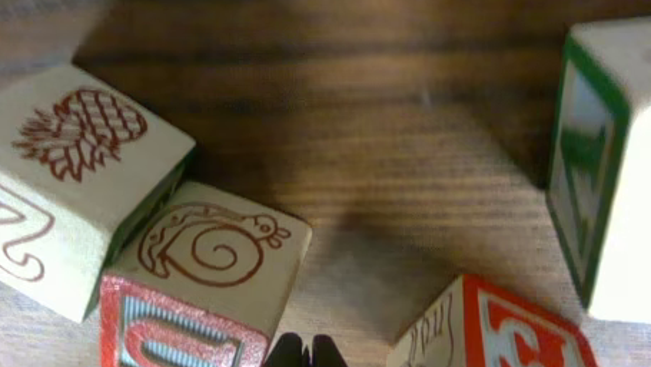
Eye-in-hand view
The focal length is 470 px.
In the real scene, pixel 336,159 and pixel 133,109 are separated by 4.1 centimeters, point to point.
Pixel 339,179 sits 9.1 centimeters from the camera.
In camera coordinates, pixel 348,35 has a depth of 7.6 centimeters.
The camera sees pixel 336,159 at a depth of 8.9 centimeters.
